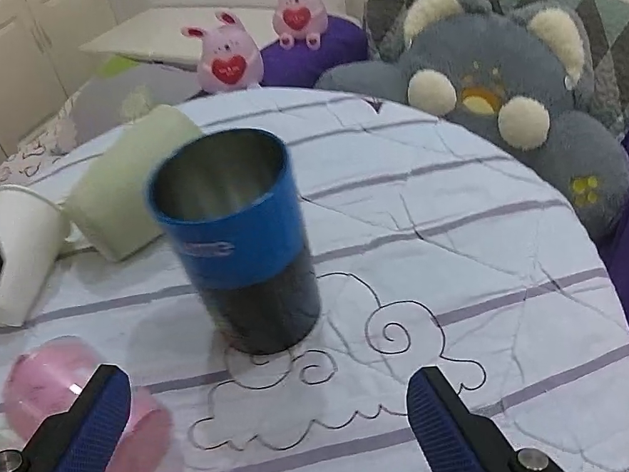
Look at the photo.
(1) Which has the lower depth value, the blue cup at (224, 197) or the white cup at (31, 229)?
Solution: The blue cup.
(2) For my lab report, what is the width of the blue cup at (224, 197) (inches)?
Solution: About 2.2 in.
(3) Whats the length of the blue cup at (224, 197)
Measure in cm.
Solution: About 11.9 cm.
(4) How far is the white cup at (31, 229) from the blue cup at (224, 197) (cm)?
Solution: About 16.0 cm.
